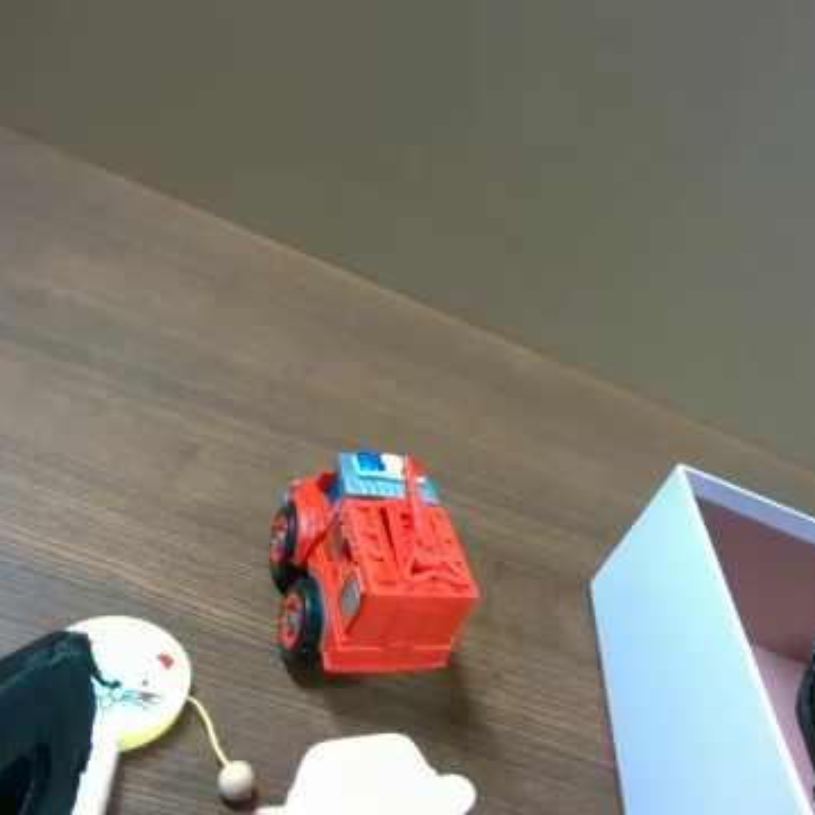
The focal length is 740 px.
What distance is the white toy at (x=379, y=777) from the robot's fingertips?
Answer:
I'd put it at 149 mm.
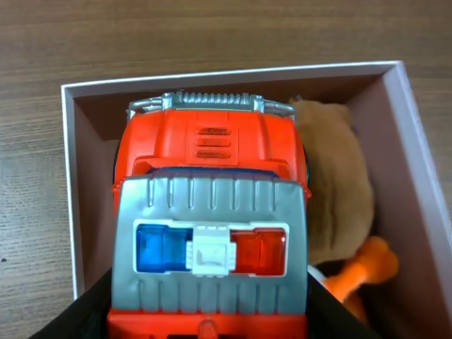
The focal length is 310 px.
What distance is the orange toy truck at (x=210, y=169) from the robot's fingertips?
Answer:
I'd put it at 39 mm.
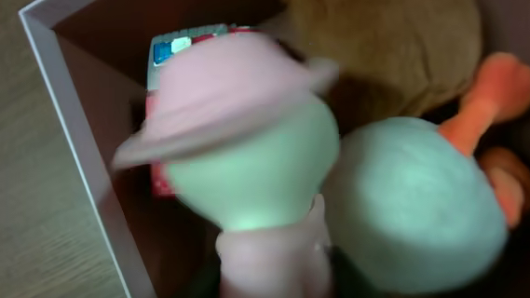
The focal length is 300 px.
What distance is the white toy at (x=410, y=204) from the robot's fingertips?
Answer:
I'd put it at 50 mm.
